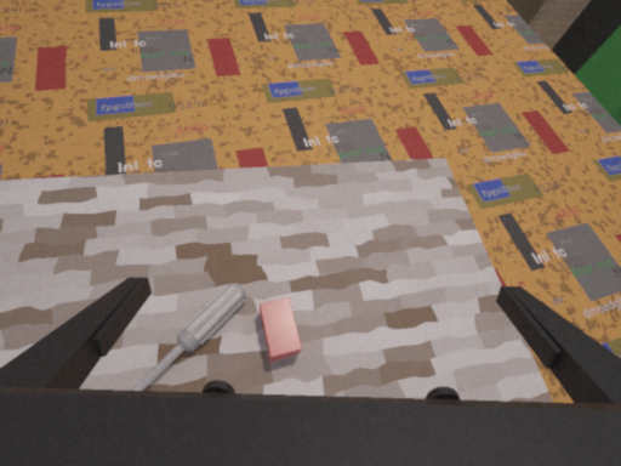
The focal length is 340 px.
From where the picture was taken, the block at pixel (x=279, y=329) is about 244 millimeters away.
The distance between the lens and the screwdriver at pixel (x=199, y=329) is 245 millimeters.
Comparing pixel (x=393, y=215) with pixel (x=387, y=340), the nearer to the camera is pixel (x=387, y=340).
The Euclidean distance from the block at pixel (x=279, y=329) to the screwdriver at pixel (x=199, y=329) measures 58 millimeters.
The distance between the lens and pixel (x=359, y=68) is 437 millimeters.
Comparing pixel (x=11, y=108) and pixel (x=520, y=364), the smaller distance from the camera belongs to pixel (x=520, y=364).
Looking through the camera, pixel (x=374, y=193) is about 345 millimeters away.
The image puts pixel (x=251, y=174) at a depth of 336 millimeters.
